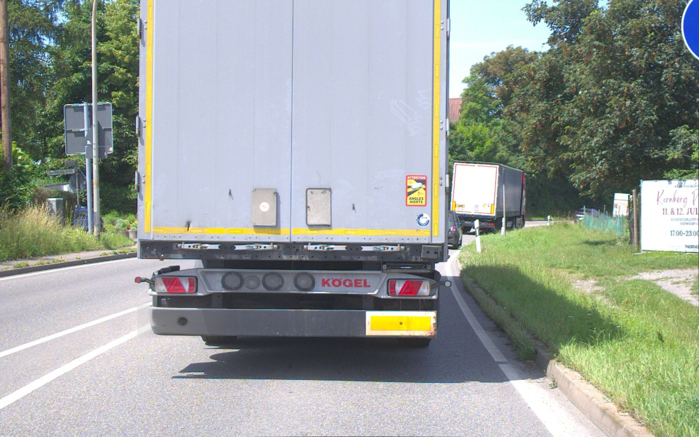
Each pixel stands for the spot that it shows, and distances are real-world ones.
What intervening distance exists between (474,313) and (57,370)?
7735 mm

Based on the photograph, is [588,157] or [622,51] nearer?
[622,51]

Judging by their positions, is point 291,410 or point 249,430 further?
point 291,410

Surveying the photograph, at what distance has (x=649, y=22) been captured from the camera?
3376cm

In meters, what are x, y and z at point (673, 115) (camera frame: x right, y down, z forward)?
(9.00, -2.71, 34.43)

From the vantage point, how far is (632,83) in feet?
112

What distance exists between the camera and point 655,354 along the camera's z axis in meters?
10.2

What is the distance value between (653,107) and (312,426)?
2664cm

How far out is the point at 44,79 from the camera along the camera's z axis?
38.5 metres

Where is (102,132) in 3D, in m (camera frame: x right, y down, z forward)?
(-6.77, -2.23, 34.52)

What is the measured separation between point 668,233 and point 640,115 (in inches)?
165

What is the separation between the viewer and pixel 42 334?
13.8 meters

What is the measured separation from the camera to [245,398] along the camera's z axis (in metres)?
9.55

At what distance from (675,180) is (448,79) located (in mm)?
22342

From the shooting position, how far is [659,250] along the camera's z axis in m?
31.4

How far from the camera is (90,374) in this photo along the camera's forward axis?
421 inches

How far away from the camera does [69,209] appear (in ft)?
120

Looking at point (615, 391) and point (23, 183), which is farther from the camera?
point (23, 183)

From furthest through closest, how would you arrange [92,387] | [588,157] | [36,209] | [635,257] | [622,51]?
[588,157] → [622,51] → [36,209] → [635,257] → [92,387]

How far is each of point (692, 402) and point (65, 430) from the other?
400 centimetres

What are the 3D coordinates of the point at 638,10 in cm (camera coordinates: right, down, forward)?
(810, -564, 3477)

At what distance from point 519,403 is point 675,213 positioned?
74.4 feet

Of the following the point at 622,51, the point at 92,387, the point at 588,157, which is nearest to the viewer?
the point at 92,387
